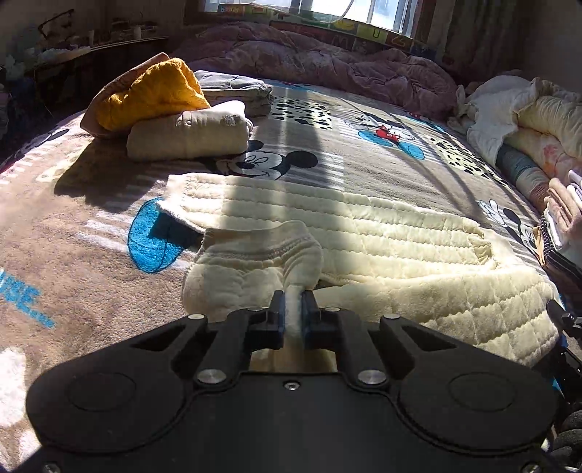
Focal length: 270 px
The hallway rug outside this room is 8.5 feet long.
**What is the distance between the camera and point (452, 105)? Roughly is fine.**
Depth: 43 in.

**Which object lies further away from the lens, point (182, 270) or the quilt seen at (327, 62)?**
My answer is the quilt seen at (327, 62).

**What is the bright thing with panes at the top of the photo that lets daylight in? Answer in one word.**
Window

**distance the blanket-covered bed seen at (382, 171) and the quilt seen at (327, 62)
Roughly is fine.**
Around 40 in.

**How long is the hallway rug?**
8.5 feet long

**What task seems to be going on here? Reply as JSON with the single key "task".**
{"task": "folding a cream quilted blanket"}

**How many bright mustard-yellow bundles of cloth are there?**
There is one bright mustard-yellow bundle of cloth.

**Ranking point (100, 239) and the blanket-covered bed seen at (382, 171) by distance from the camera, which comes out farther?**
My answer is the blanket-covered bed seen at (382, 171).

